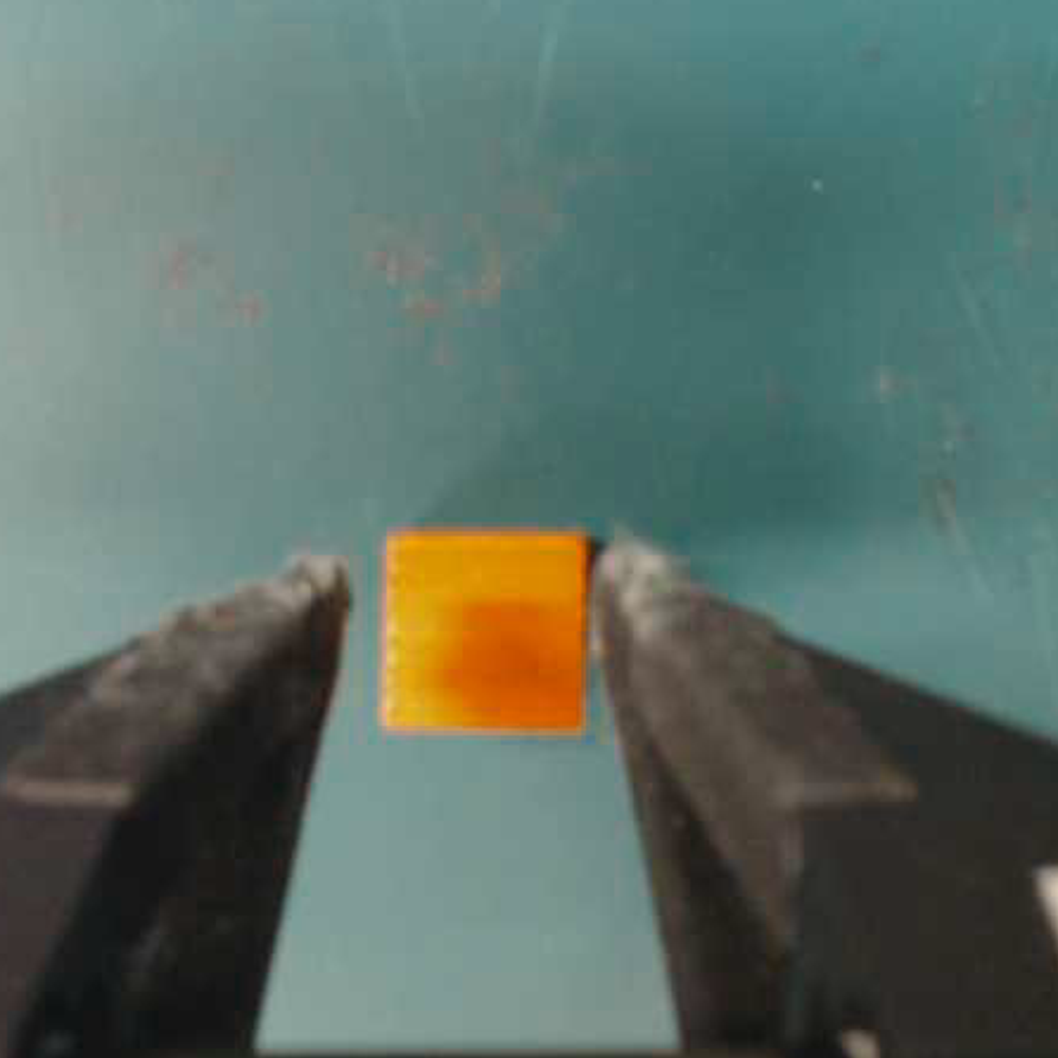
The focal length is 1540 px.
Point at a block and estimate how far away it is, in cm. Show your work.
Location: (489, 632)
Edges: (483, 735), (487, 531)
Span in pixels = sqrt((487 - 483)^2 + (735 - 531)^2) = 204 px
Actual span ≈ 2.5 cm
Depth = focal length * actual span / span in pixels = 1540 * 2.5 / 204 = 18.9 cm
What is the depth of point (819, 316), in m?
0.213
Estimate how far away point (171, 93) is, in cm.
21.6
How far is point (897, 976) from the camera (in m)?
0.080
